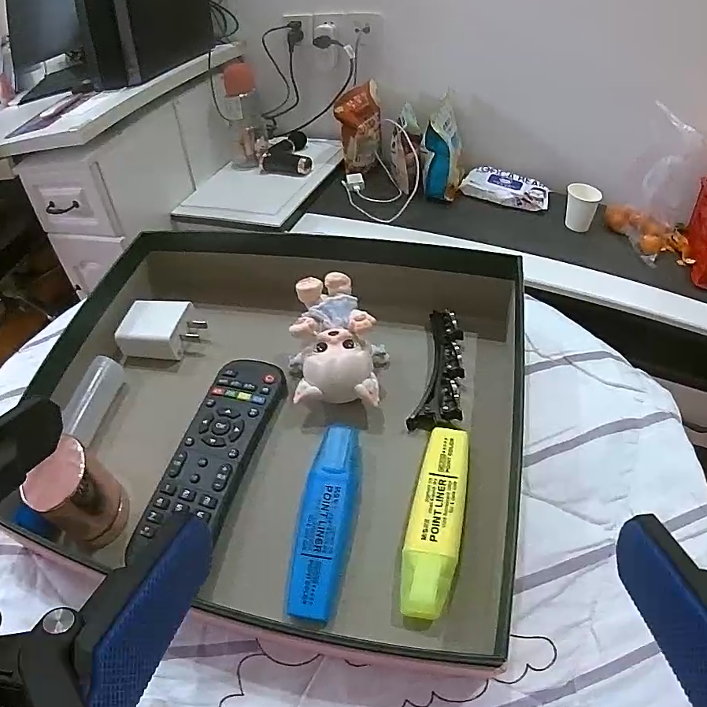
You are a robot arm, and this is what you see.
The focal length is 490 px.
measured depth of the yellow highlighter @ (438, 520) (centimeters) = 22.6
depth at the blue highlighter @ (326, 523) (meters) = 0.225
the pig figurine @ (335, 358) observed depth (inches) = 10.3
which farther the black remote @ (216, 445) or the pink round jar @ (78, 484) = black remote
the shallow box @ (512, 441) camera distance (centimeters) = 21.7
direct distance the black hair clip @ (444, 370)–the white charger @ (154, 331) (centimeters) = 19.3
